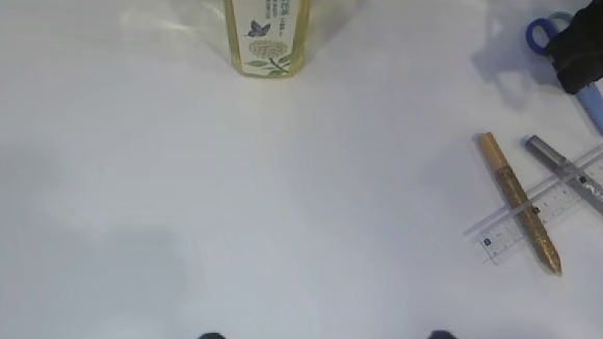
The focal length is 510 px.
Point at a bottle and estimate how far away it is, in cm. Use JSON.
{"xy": [266, 36], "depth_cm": 36.1}
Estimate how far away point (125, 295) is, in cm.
38.0
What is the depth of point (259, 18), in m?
0.339
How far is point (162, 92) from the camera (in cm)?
41.3
